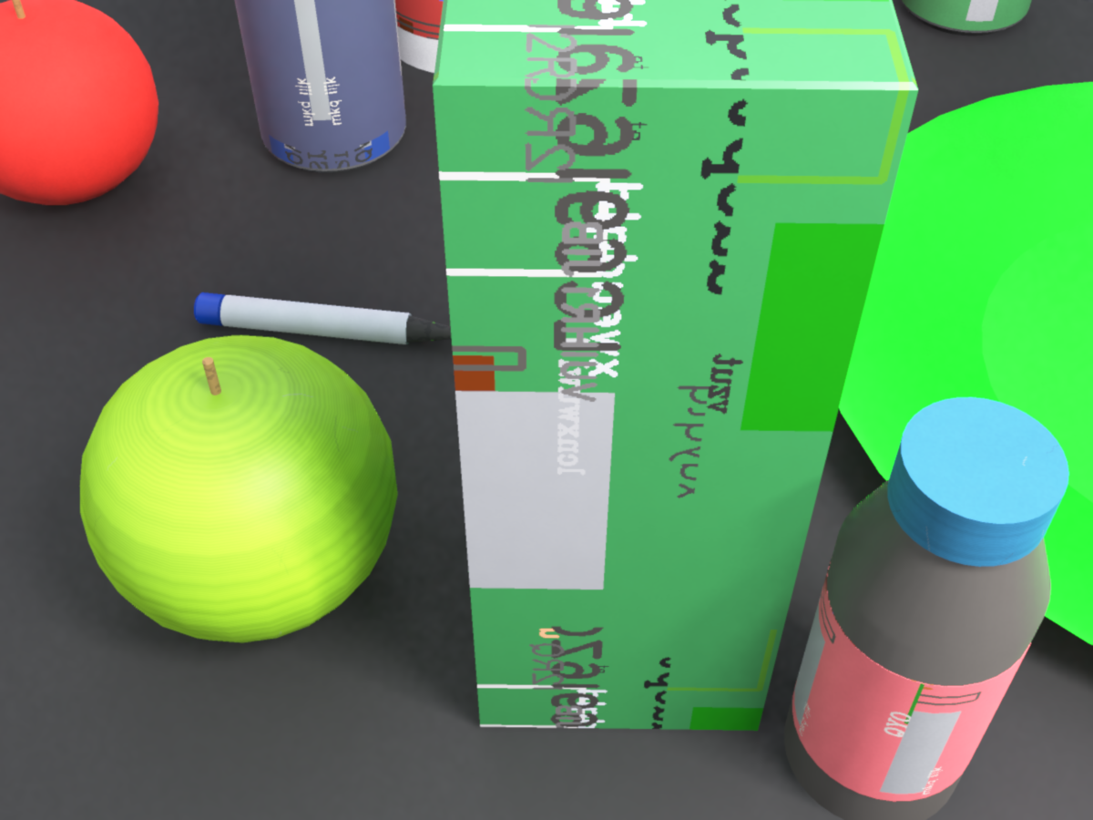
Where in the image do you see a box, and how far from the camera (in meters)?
(653, 331), 0.223 meters

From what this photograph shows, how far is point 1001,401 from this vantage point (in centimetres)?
39.5

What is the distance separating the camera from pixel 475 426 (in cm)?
24.2

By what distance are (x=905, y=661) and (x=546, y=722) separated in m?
0.101

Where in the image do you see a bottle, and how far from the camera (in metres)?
(926,612), 0.250 metres

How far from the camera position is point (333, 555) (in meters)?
0.309

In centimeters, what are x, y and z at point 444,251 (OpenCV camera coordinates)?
(-3.5, -5.3, 44.5)

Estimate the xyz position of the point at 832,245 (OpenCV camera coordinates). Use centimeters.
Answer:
(4.5, -2.6, 20.8)

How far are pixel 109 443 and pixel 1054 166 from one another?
1.083ft

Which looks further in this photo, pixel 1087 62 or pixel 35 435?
pixel 1087 62

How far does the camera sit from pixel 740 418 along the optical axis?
23.9 centimetres

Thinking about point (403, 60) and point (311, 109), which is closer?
point (311, 109)

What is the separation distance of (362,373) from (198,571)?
12.2 centimetres

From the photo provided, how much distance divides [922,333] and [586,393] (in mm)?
203

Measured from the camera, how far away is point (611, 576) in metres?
0.277

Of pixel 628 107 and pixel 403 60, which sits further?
pixel 403 60

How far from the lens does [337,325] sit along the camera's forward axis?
0.411m

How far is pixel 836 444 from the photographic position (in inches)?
15.30

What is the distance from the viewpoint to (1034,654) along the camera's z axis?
0.341 metres
